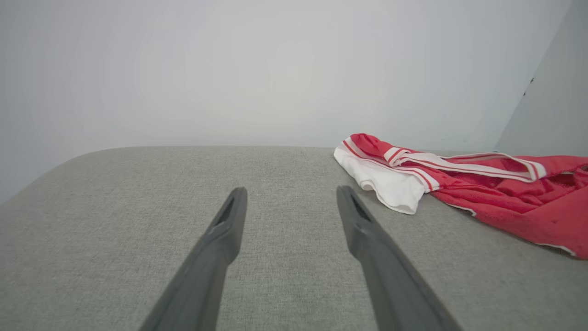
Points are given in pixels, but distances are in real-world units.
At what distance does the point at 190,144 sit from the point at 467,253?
0.558m

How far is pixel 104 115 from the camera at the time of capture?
1.663ft

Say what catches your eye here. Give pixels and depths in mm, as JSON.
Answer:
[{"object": "pale wall", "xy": [275, 69], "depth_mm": 488}]

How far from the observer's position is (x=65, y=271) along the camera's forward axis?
0.624ft

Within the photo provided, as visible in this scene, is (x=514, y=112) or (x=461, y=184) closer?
(x=461, y=184)

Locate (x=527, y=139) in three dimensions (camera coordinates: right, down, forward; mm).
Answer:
(613, -54, 562)

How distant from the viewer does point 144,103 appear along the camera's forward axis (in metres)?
0.501

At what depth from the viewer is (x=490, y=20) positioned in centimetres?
46.7

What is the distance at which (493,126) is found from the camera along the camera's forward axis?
23.74 inches

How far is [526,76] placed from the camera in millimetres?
539

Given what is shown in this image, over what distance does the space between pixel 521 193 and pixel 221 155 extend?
1.314 feet

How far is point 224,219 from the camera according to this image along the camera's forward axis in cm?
8.4

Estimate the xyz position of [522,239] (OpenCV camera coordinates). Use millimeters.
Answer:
(243, 84, 226)

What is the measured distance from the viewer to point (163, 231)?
229 mm

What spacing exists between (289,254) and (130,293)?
0.132 metres

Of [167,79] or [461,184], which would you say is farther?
[167,79]

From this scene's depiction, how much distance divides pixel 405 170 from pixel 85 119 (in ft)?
2.207

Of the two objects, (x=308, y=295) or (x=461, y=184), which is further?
(x=461, y=184)
